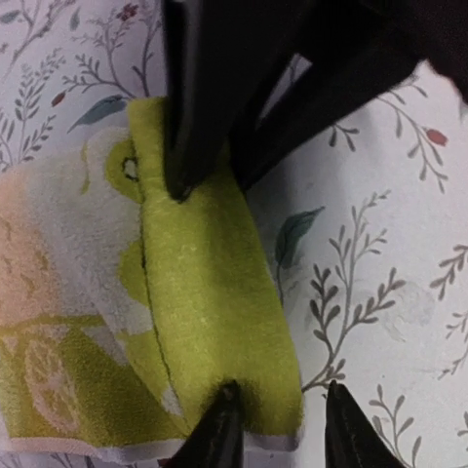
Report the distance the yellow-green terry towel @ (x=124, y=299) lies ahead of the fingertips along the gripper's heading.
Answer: Approximately 0.015 m
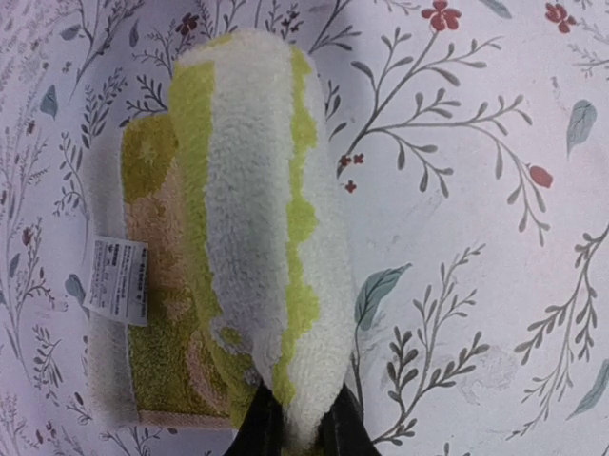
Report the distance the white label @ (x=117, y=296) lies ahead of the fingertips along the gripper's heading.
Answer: Approximately 0.035 m
